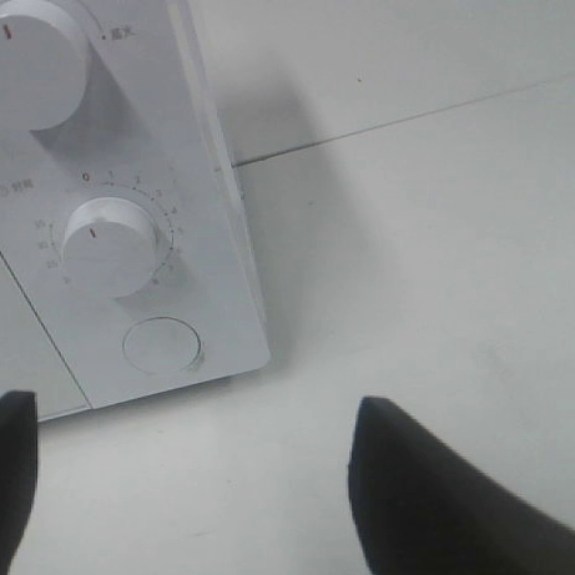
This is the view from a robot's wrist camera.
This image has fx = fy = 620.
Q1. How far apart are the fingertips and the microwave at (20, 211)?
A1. 15.3 cm.

